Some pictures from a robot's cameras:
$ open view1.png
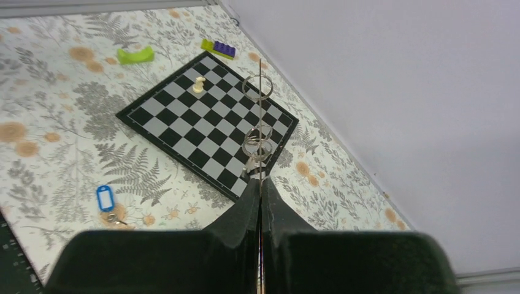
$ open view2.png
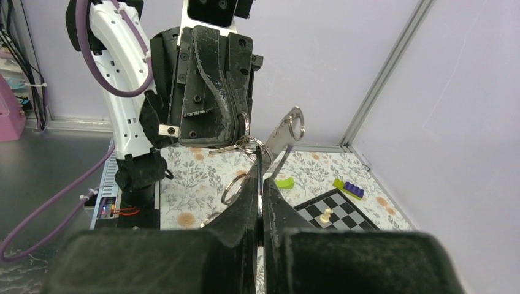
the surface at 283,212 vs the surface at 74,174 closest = surface at 283,212
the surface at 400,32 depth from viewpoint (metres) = 0.842
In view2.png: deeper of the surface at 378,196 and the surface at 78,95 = surface at 378,196
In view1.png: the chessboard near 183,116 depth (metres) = 0.569
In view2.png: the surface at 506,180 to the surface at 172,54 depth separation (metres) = 0.309
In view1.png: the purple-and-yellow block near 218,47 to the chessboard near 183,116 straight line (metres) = 0.274
